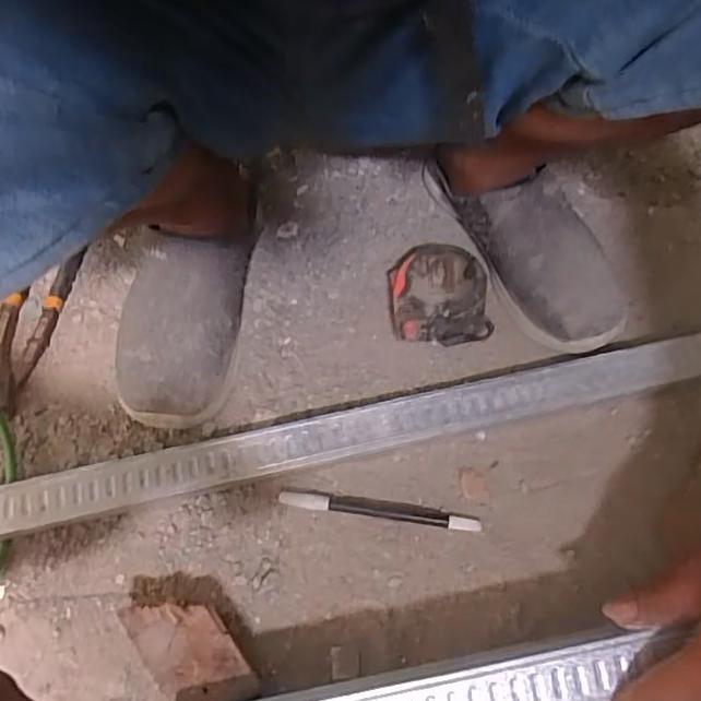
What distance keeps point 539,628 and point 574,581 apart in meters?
0.042

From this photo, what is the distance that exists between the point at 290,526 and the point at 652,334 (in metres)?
0.338

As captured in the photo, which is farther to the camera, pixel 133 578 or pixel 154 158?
pixel 133 578

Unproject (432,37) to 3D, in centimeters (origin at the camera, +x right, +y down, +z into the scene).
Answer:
(4.3, -16.4, 33.5)

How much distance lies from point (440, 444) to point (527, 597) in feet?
0.402

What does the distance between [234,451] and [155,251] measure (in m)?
0.174

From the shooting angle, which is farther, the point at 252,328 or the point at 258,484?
the point at 252,328

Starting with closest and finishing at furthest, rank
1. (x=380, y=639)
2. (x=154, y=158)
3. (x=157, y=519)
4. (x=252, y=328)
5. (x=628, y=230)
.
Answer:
(x=154, y=158) → (x=380, y=639) → (x=157, y=519) → (x=252, y=328) → (x=628, y=230)

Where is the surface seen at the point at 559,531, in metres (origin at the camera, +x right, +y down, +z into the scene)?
(0.149, 0.129, 0.455)

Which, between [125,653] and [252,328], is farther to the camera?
[252,328]

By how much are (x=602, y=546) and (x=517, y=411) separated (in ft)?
0.363

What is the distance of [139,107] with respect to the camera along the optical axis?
0.279 m

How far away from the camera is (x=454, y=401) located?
490 millimetres

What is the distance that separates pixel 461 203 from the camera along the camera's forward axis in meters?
0.559

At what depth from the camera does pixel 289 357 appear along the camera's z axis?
52.9 cm

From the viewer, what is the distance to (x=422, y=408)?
1.600 feet

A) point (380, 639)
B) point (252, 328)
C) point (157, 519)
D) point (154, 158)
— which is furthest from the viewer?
point (252, 328)

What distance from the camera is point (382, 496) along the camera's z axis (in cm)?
47.4

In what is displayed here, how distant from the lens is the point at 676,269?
0.575m

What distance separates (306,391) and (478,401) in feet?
0.450

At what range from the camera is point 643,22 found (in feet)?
0.848

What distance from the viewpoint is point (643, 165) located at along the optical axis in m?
0.644

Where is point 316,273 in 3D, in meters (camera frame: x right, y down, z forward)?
(-0.031, -0.070, 0.583)
